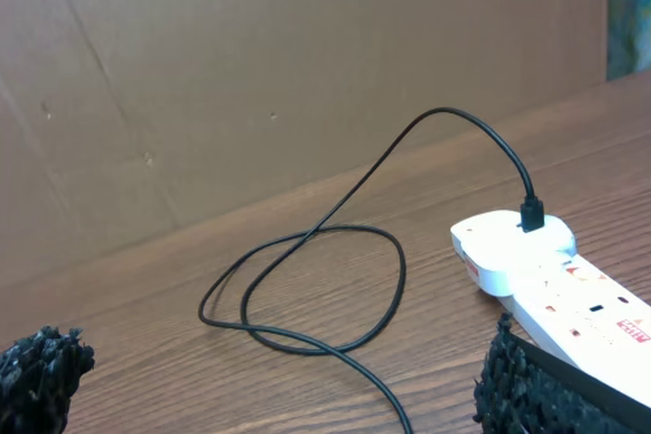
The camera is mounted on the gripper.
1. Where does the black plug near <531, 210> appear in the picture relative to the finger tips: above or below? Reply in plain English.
The black plug near <531, 210> appears above the finger tips in the picture.
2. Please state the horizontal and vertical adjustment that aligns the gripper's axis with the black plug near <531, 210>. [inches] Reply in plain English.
The alignment correction needed for the black plug near <531, 210> in the gripper's own frame is 7 inches right and 2 inches down.
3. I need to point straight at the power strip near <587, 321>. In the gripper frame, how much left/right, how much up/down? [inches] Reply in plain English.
To line the gripper up with the power strip near <587, 321> in its own frame, it should move 7 inches right and 4 inches down.
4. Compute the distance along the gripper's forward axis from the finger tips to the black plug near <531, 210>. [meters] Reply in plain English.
The along-axis distance from the fingertips to the black plug near <531, 210> works out to 0.19 meters.
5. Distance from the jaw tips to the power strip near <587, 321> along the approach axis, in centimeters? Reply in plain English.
The power strip near <587, 321> lies ahead of the gripper tips, along the gripper axis, by 13 centimeters.
